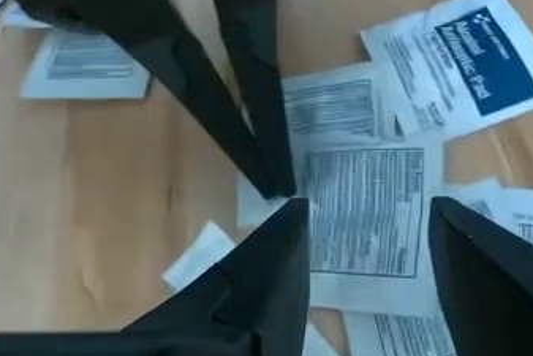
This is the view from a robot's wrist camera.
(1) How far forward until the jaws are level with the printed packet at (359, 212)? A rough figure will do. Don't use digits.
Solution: Thirty-three millimetres.
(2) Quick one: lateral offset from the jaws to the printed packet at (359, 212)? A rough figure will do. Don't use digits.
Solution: Left by three millimetres.
